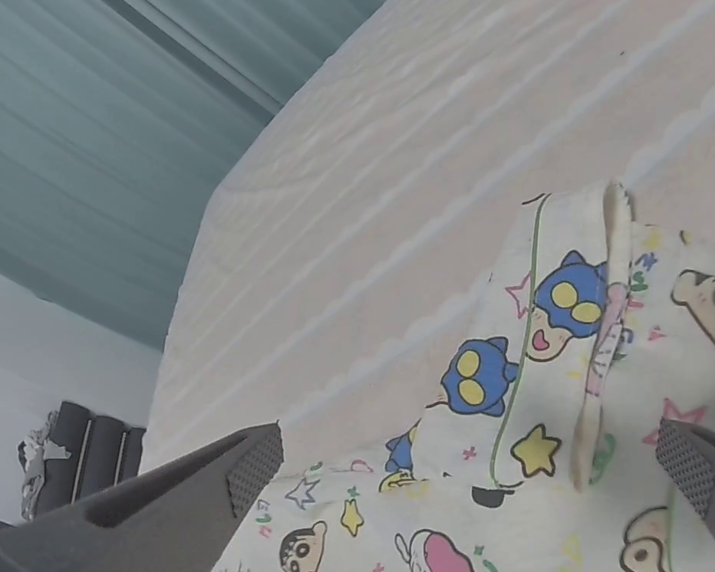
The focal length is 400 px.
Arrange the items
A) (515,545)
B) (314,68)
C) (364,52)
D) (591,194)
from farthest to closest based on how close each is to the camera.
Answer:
(314,68) → (364,52) → (591,194) → (515,545)

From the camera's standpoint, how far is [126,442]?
190.2 cm

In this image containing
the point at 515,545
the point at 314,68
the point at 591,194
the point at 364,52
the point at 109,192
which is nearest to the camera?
the point at 515,545

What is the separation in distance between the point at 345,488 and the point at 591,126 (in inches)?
10.47

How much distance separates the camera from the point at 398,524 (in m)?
0.195

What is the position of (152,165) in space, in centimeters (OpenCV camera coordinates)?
(-85.7, -46.2, 154.9)

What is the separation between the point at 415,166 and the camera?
1.153 ft

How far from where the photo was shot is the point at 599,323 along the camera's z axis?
0.494 ft

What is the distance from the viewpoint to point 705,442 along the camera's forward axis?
61mm

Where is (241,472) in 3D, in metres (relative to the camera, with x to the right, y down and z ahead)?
(-0.026, 0.040, 0.085)

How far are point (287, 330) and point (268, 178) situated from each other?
454mm

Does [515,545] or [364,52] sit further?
[364,52]

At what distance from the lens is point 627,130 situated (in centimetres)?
18.3

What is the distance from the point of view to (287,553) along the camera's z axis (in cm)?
25.1

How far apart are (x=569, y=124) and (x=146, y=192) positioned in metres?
1.788

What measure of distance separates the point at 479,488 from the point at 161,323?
2.430m

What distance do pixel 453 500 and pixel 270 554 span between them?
0.531 ft

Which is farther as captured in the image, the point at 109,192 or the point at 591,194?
the point at 109,192

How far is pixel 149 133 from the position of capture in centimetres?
144.7

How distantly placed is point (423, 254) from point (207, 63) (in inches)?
52.00

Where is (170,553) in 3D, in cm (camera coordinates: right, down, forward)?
(-3.4, 4.5, 6.2)

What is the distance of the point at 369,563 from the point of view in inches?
7.98

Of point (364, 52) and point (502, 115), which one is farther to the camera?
point (364, 52)
